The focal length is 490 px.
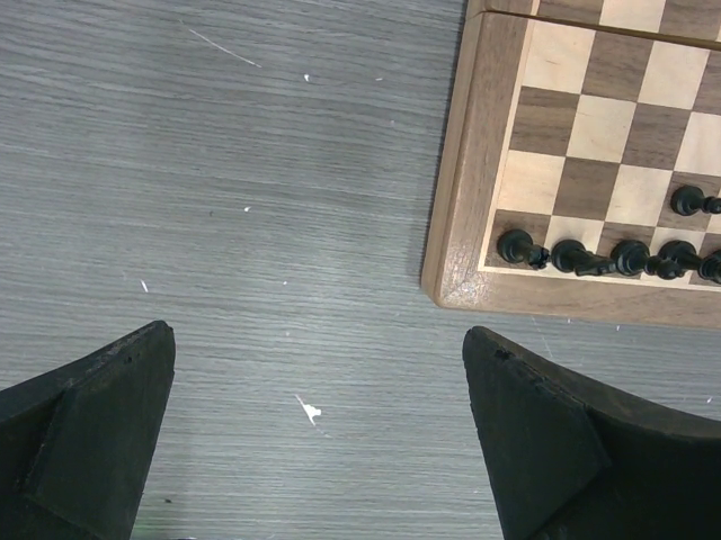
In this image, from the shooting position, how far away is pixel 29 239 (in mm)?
237

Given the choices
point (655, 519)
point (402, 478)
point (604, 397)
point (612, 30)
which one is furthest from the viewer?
point (402, 478)

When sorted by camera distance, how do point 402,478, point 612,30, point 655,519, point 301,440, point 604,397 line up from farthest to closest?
point 402,478, point 301,440, point 612,30, point 604,397, point 655,519

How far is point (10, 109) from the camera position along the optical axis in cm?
22.0

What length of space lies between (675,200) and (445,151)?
123 millimetres

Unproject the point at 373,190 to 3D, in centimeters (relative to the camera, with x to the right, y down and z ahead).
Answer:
(0.6, -4.3, 26.4)

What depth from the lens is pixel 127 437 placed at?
110 mm

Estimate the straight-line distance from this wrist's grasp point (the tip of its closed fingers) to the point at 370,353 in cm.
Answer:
14.5

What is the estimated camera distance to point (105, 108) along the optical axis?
228mm

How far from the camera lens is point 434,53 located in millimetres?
250

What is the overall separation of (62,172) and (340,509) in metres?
0.26

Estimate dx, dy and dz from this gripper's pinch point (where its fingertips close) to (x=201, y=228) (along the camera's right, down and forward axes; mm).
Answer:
(-71, -40, 103)

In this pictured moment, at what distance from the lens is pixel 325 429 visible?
0.30m

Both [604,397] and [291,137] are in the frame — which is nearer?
[604,397]

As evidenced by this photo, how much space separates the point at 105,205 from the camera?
0.24 m

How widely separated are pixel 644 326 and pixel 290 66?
26.6 centimetres

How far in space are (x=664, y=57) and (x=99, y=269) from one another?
0.991 ft

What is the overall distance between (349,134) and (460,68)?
0.208ft

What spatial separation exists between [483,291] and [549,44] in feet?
0.40

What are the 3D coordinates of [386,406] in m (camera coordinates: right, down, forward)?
(0.016, 0.084, 0.301)

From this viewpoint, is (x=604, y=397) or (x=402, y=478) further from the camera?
(x=402, y=478)

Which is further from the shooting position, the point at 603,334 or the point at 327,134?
the point at 603,334

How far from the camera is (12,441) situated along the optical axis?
0.07m

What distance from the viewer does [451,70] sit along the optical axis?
0.833ft

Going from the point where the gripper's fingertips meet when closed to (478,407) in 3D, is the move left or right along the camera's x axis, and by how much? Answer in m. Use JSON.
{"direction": "right", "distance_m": 0.046}

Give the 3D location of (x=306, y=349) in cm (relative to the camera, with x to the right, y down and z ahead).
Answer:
(-3.2, 4.6, 28.1)

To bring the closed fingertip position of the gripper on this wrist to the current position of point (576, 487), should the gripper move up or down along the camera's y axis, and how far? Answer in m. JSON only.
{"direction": "down", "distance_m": 0.018}
